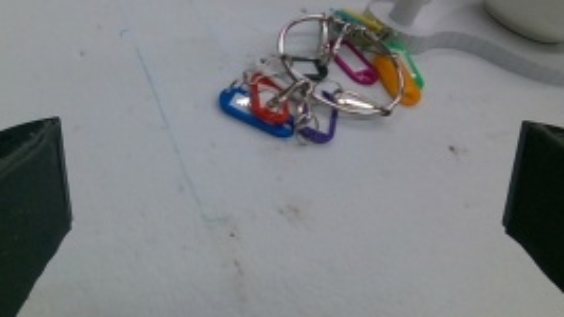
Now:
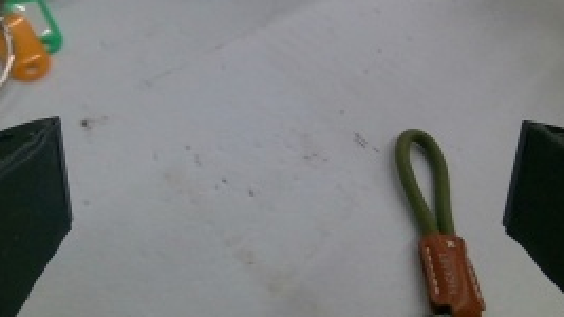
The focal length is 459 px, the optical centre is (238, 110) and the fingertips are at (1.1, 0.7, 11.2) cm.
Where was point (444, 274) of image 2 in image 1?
out of view
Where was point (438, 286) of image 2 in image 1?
out of view
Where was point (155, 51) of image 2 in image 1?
[491, 114]
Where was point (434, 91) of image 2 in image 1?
out of view
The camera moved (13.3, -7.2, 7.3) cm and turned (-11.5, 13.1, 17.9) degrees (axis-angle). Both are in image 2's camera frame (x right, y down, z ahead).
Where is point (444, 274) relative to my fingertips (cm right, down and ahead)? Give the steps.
Match in image 1: out of view, so can't triangulate
Depth by eye ≈ 19.5 cm
Right of the camera = (x − centre x) × depth / focal length = (444 − 238) × 19.5 / 459 = 8.8 cm
Down from the camera = (y − centre y) × depth / focal length = (274 − 110) × 19.5 / 459 = 7.0 cm
Offset = (right, down, depth) − fingertips = (8.8, 7.0, 19.5) − (1.1, 0.7, 11.2) = (7.7, 6.3, 8.3) cm
If I closed now, would that point be between the fingertips? no
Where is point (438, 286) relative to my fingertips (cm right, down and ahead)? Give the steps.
Match in image 1: out of view, so can't triangulate
Depth by eye ≈ 19.3 cm
Right of the camera = (x − centre x) × depth / focal length = (438 − 238) × 19.3 / 459 = 8.4 cm
Down from the camera = (y − centre y) × depth / focal length = (286 − 110) × 19.3 / 459 = 7.4 cm
Offset = (right, down, depth) − fingertips = (8.4, 7.4, 19.3) − (1.1, 0.7, 11.2) = (7.3, 6.7, 8.1) cm
If I closed now, would that point be between the fingertips? no
